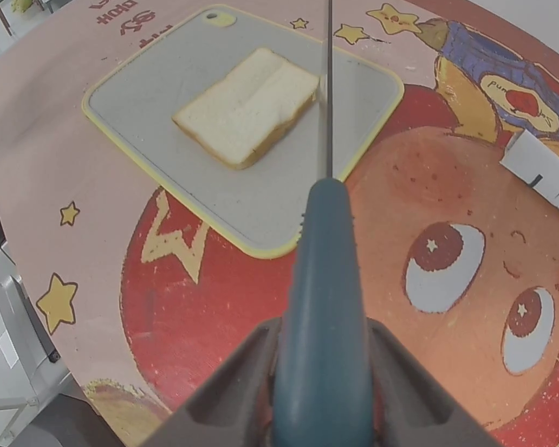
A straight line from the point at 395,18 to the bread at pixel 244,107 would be twenty-three centimetres long.
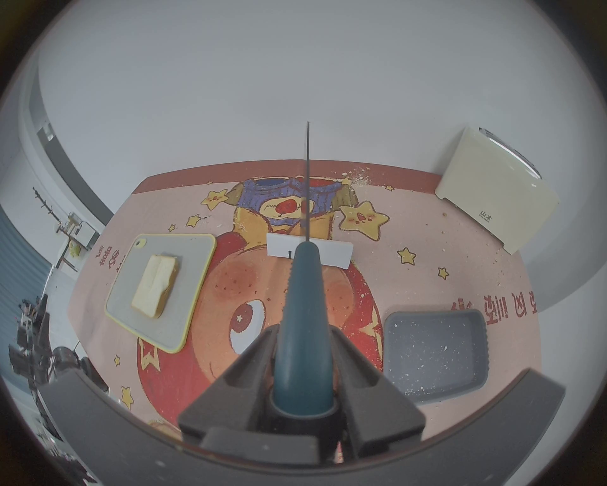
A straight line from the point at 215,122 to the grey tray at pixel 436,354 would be sixty-two centimetres long.
